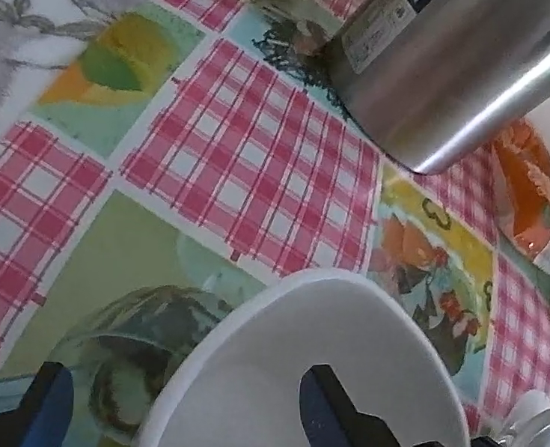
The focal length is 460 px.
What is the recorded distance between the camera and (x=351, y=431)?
9.0 cm

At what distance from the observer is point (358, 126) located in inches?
11.58

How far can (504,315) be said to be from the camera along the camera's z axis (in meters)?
0.295

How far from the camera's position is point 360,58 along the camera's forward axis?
0.903 ft

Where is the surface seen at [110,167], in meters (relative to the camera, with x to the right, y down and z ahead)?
(-0.068, -0.024, 0.182)

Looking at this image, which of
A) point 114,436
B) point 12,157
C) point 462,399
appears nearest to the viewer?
point 114,436

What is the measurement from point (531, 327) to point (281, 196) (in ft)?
0.770

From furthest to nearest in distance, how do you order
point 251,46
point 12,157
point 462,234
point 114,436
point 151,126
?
1. point 462,234
2. point 251,46
3. point 151,126
4. point 12,157
5. point 114,436

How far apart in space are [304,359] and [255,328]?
0.041 metres

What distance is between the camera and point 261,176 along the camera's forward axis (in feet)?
0.725

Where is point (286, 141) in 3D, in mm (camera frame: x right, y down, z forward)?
(7, -43, 241)

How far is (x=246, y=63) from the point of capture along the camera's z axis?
10.16 inches

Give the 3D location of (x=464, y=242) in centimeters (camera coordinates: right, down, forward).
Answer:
(13.2, 1.1, 30.1)

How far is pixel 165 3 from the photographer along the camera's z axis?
0.810 feet

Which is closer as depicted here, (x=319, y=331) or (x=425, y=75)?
(x=319, y=331)

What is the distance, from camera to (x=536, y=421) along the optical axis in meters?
0.179

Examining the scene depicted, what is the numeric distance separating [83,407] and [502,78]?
0.266 m

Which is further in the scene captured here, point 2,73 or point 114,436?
point 2,73

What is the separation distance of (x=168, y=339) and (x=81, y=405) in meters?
0.042

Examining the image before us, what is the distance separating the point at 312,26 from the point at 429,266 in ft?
0.615

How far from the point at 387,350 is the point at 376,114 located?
173 millimetres

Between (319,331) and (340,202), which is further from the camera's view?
(340,202)

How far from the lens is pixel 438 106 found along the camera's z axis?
0.262 m
